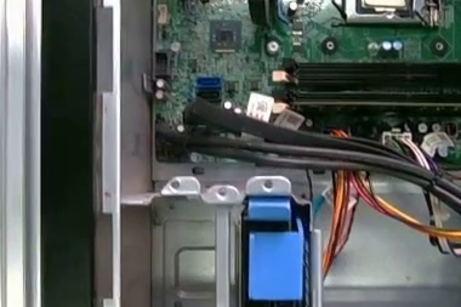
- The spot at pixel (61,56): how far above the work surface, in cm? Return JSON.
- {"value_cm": 17.1}
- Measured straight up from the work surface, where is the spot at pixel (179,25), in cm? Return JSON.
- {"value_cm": 1.6}
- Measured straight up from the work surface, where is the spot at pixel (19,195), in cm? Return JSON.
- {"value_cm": 0.0}
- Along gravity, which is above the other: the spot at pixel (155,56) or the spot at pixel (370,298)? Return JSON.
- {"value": "spot at pixel (155,56)"}
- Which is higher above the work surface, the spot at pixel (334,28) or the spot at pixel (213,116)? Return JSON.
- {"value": "spot at pixel (213,116)"}
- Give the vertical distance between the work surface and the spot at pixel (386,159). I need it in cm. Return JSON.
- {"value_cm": 7.8}
